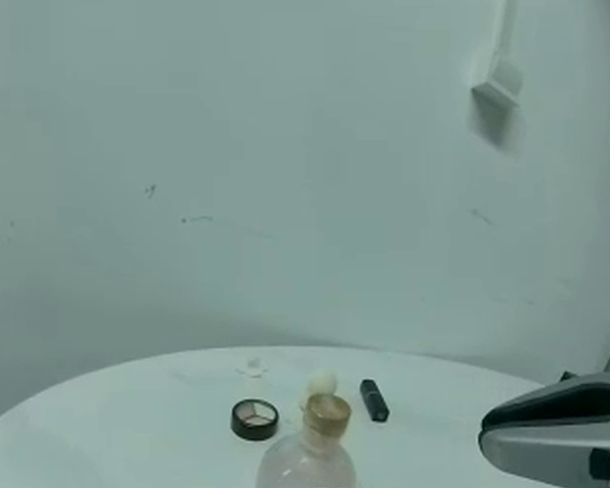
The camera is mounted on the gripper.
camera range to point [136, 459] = 7.4 inches
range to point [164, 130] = 17.2 inches
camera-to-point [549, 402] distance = 5.3 inches
